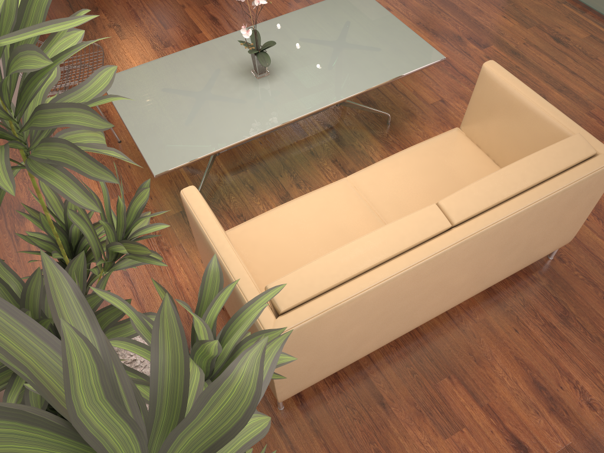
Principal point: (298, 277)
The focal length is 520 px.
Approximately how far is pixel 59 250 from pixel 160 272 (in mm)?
1174

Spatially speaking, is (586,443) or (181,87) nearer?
(586,443)

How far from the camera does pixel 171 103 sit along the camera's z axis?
2979mm

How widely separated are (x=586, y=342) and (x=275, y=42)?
2503 millimetres

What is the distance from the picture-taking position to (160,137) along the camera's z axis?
2.83 meters

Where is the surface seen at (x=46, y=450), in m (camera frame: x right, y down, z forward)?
(-0.28, 0.19, 0.58)

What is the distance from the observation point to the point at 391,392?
257 cm

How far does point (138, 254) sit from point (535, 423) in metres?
1.97

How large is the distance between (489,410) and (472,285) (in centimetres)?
61

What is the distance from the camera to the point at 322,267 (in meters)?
1.99

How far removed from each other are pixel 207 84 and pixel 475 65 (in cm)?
214

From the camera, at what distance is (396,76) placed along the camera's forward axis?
9.96 ft

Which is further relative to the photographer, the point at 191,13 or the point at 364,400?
the point at 191,13

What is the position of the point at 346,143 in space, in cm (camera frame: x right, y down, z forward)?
(33, -91, 355)

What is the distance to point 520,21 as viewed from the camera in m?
4.25

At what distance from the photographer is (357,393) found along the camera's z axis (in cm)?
258

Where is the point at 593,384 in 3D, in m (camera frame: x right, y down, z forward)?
(1.45, 0.53, 2.56)

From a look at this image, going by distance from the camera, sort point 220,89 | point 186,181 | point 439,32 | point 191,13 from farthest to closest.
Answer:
point 191,13 → point 439,32 → point 186,181 → point 220,89

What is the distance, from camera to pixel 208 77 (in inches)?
122

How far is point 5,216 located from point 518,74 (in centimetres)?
372

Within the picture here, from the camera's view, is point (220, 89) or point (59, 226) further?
point (220, 89)

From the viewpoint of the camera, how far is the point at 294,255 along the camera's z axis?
8.31 feet

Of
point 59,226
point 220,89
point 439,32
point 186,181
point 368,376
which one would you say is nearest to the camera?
point 59,226
